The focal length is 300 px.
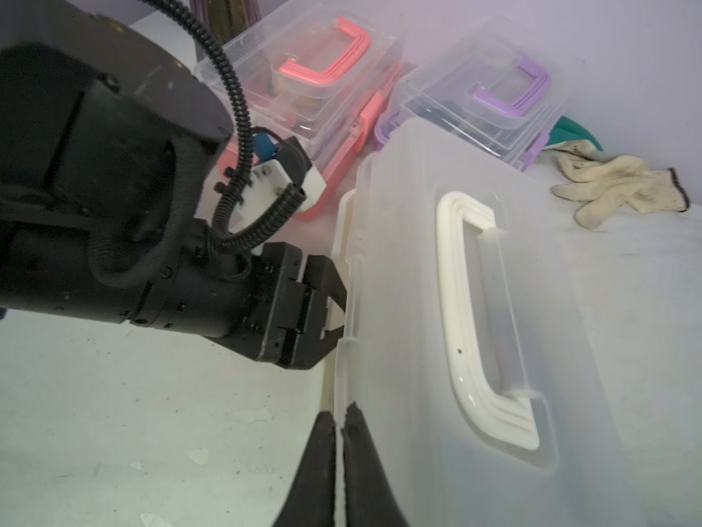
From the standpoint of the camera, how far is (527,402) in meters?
0.14

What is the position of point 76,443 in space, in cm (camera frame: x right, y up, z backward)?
(-22.2, -13.6, -23.0)

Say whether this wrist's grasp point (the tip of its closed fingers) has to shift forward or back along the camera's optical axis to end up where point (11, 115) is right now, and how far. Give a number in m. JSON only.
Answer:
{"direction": "back", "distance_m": 0.022}

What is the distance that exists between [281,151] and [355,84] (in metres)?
0.20

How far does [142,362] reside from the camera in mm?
264

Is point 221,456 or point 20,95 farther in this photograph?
point 221,456

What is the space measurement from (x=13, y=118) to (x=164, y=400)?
0.24 m

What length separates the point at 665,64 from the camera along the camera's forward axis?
16.70 inches

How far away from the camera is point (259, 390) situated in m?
0.27

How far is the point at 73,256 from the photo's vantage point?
11.1 centimetres

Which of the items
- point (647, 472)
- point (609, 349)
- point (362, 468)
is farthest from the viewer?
point (609, 349)

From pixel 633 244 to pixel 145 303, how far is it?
612 millimetres

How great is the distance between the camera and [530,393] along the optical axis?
0.15 m

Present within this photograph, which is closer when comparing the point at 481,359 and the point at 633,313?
the point at 481,359

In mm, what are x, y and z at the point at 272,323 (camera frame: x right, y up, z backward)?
(-46, -32, -170)

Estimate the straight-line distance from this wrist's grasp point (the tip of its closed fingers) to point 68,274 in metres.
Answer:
0.12

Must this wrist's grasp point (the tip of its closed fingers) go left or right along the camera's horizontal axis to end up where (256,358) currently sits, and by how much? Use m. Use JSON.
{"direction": "left", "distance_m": 0.051}

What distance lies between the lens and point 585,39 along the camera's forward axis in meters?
0.43

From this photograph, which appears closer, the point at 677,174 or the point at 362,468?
the point at 362,468

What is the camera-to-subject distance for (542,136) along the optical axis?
41.5 centimetres

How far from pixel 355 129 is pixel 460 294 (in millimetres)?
268

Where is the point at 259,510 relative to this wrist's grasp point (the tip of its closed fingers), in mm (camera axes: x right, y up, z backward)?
(-69, -132, -137)

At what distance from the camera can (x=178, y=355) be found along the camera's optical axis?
272 mm

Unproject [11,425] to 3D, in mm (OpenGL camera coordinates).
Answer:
(-275, -122, -227)

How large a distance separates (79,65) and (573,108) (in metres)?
0.63

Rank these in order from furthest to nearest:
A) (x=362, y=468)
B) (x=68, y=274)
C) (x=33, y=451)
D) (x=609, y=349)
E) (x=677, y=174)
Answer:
1. (x=677, y=174)
2. (x=609, y=349)
3. (x=33, y=451)
4. (x=68, y=274)
5. (x=362, y=468)

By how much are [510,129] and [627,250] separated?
0.25m
